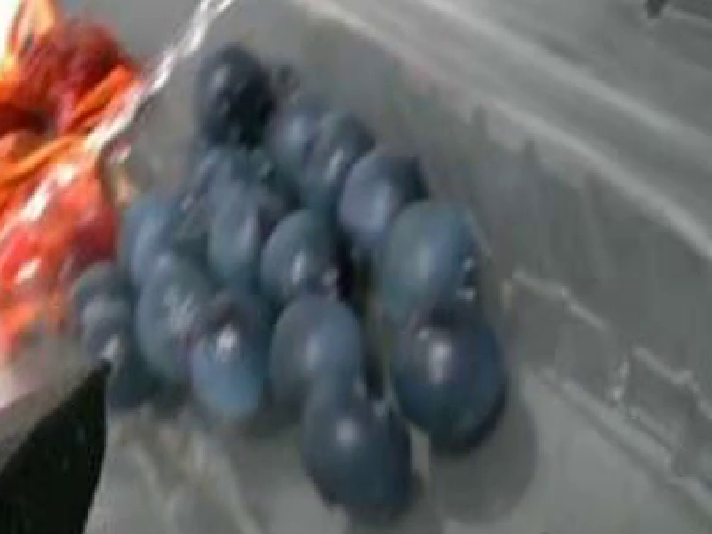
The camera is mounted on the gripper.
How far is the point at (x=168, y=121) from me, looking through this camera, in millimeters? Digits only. 228
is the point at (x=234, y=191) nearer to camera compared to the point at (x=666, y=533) No.
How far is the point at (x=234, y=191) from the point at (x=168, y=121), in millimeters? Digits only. 44
